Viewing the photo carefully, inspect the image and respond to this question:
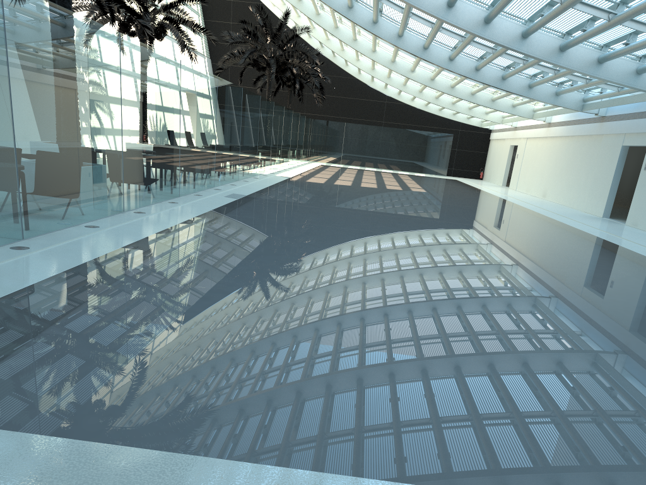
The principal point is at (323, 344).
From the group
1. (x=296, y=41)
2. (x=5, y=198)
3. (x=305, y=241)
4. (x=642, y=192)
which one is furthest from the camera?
(x=296, y=41)

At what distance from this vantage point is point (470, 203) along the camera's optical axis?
18.9 metres

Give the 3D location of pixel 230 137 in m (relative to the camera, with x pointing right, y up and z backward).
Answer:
(-2.61, 5.83, -15.50)

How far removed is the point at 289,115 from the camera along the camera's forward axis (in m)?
25.8

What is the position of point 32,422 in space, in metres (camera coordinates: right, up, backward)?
(-1.50, -0.40, -2.84)

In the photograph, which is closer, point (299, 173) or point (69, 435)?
point (69, 435)

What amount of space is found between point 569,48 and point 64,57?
455 inches

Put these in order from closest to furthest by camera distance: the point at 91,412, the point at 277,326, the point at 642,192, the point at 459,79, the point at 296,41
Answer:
the point at 91,412 < the point at 277,326 < the point at 642,192 < the point at 459,79 < the point at 296,41

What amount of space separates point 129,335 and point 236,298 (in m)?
1.40

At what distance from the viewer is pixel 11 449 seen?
2.58 m

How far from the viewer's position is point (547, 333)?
5.26 meters

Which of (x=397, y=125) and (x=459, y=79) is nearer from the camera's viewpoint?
(x=459, y=79)

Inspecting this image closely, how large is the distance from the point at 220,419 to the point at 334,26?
1000 inches

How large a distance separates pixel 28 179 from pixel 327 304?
12.9 feet

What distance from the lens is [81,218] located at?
306 inches

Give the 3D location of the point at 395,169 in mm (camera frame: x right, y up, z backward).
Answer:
(4808, 11662, -36607)

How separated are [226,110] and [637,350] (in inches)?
502

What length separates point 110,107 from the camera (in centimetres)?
821

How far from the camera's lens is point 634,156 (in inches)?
1003

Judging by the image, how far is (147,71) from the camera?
9394 mm

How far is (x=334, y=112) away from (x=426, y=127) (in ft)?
20.6

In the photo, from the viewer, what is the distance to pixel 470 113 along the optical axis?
99.4 ft

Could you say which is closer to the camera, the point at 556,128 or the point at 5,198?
the point at 5,198
